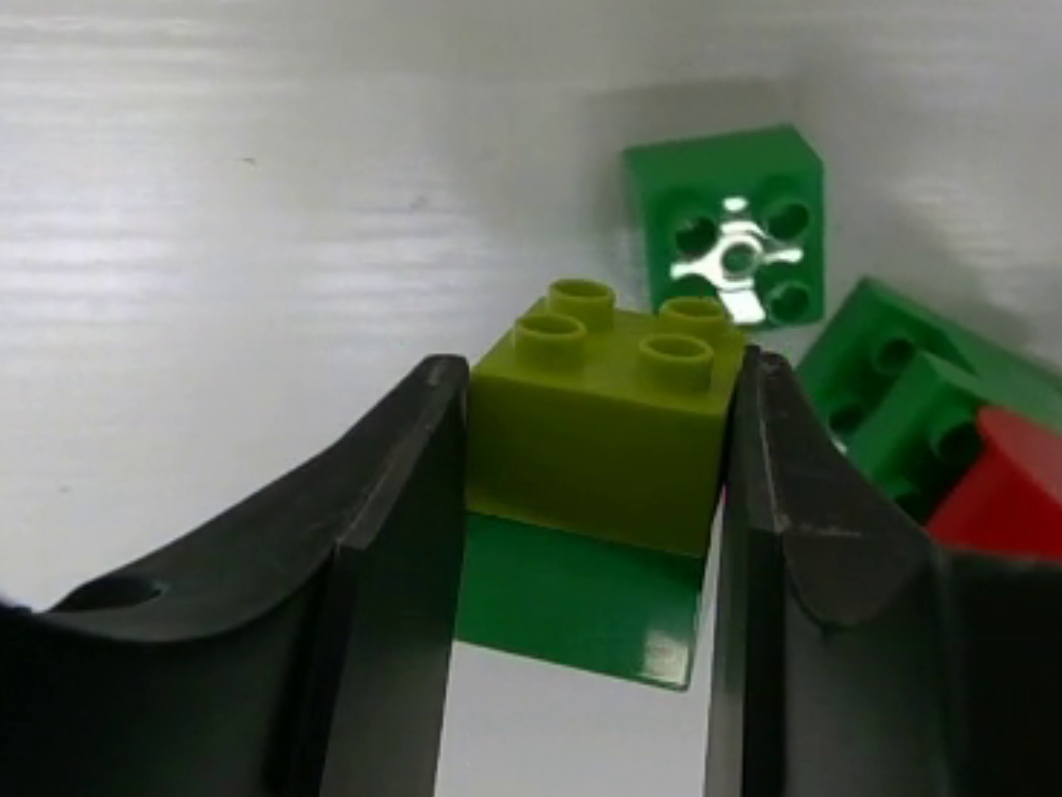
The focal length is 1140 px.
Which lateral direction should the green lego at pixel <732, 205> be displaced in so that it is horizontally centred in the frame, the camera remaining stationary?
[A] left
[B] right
A
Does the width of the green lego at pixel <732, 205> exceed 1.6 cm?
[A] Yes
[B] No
A
